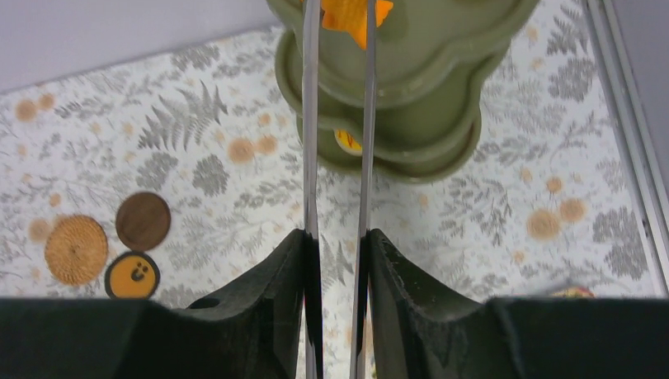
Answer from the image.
The spot at (101, 178) is at a depth of 22.1 inches.
Seen from the camera, the spot at (254, 219) lies at a depth of 20.4 inches.
Depth comparison of the spot at (398, 89) and the spot at (27, 74): the farther is the spot at (27, 74).
